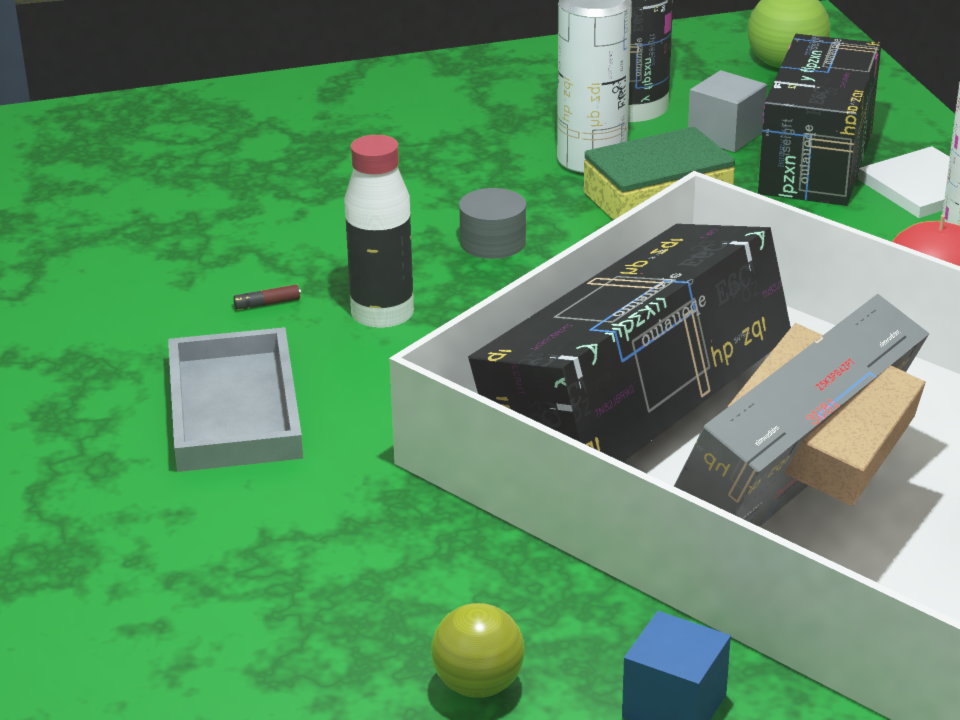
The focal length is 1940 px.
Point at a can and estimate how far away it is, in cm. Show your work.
Position in the image: (592, 77)
Endpoints: (558, 87), (628, 87)
Size in the image = 628 − 558 = 70 px
Real size ≈ 5.1 cm
Distance = focal length × real size / size in the image = 1940 × 5.1 / 70 = 141.3 cm
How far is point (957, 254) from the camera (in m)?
1.242
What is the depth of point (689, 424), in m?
1.183
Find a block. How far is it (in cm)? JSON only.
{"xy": [728, 109], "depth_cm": 147.6}
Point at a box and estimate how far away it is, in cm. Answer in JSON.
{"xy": [792, 410], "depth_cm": 103.6}
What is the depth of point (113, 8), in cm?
408.0
